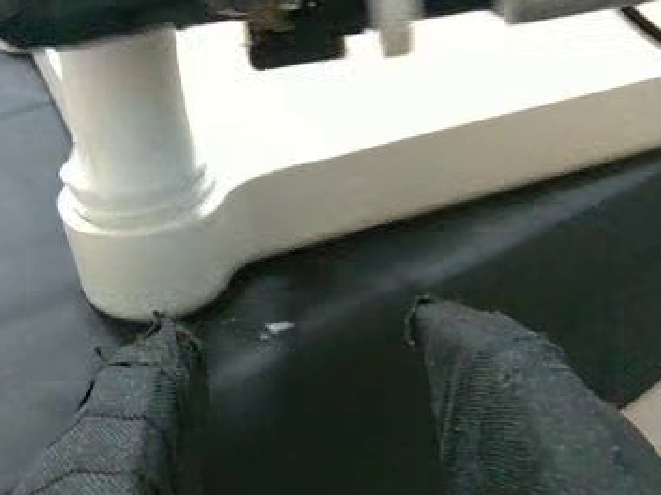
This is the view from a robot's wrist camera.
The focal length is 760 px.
What depth does the camera see the spot at pixel (0, 113) at?
43.0 cm

Does the spot at pixel (28, 66) or the spot at pixel (174, 122) sit farther from the camera?
The spot at pixel (28, 66)

please estimate depth for the spot at pixel (53, 30)
17.8 cm

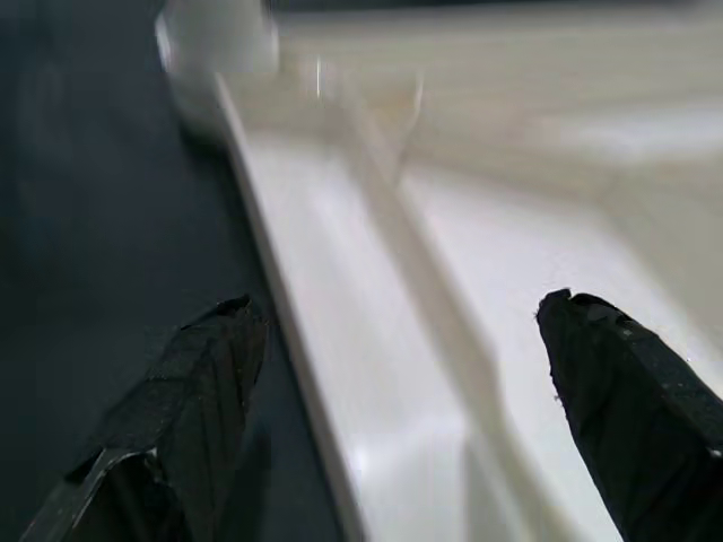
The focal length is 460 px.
What depth does the camera see the spot at pixel (389, 234) at?
18.4 cm

Does the spot at pixel (320, 471) or the spot at pixel (678, 512) sit farther from the camera?
The spot at pixel (320, 471)

please estimate depth for the spot at pixel (426, 381)
15.0 cm

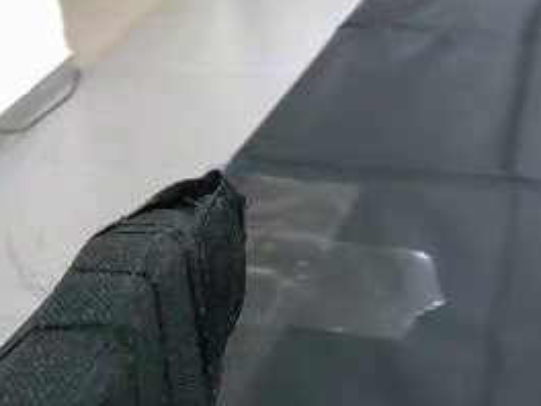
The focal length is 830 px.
What depth does the camera see the spot at pixel (101, 292) at?
8.0 cm

Does the spot at pixel (351, 175) or the spot at pixel (505, 44) sit farther from the camera?
The spot at pixel (505, 44)

please estimate depth for the spot at pixel (511, 199)
37.5 cm

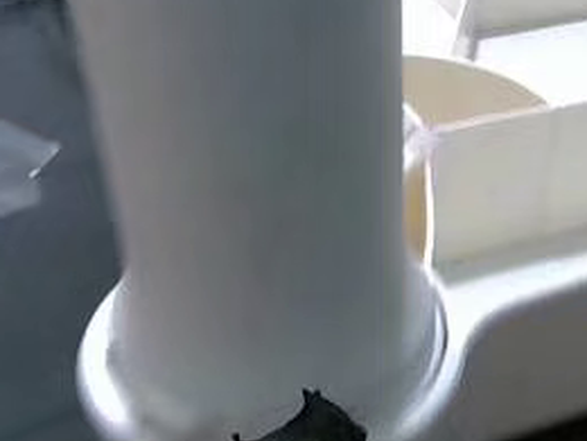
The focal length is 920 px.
What depth does the camera see the spot at pixel (222, 236) at?
10.5 cm

Does the spot at pixel (44, 392) or the spot at pixel (285, 57) sit farther from the camera?
The spot at pixel (44, 392)

please estimate depth for the spot at pixel (294, 35)
9.4 cm

